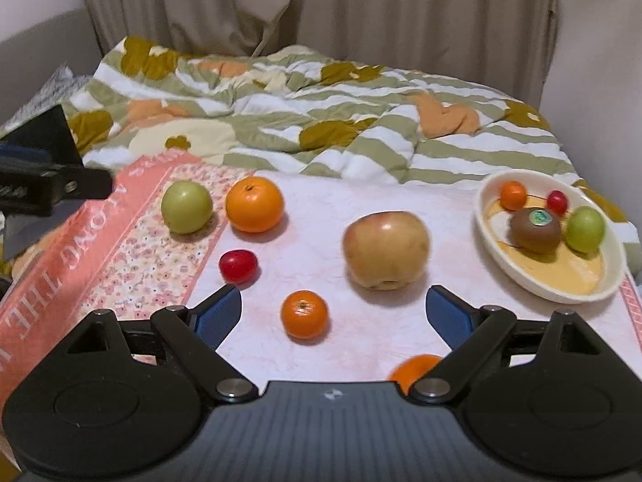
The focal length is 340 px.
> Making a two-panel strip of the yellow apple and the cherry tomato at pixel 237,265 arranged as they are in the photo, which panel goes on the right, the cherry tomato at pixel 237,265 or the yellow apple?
The yellow apple.
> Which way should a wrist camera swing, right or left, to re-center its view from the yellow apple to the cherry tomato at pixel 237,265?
Left.
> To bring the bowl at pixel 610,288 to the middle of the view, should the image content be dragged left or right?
Left.
